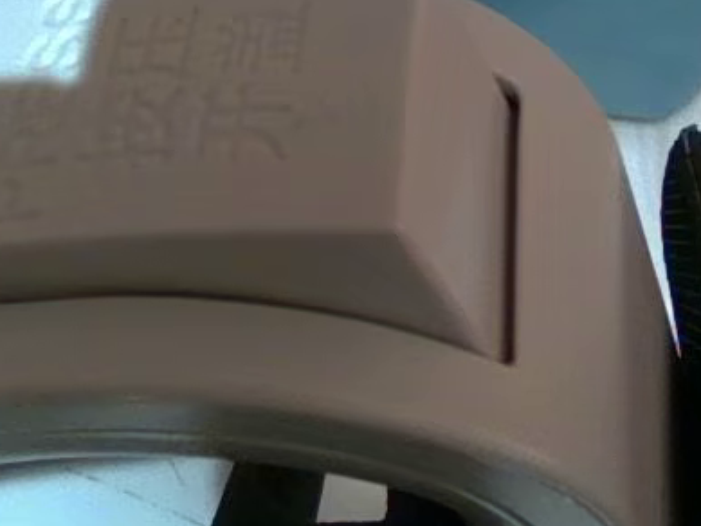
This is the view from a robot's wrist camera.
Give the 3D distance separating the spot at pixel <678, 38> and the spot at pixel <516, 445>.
Looks like 21.8 cm.

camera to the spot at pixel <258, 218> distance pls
It's roughly 6.9 cm from the lens.

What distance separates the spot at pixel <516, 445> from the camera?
The depth is 7.4 cm.

